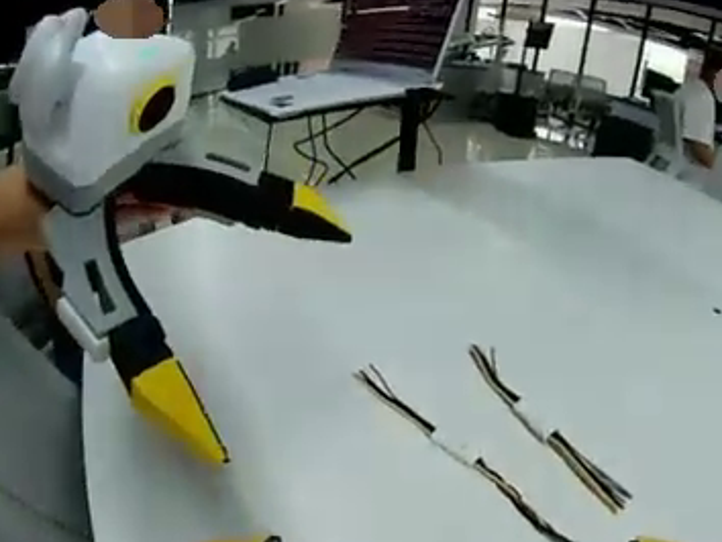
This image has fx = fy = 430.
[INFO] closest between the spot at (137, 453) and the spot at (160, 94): spot at (160, 94)
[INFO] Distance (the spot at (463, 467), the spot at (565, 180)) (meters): 0.656
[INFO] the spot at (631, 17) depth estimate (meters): 3.820
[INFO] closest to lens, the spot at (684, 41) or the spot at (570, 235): spot at (570, 235)
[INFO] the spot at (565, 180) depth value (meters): 0.724
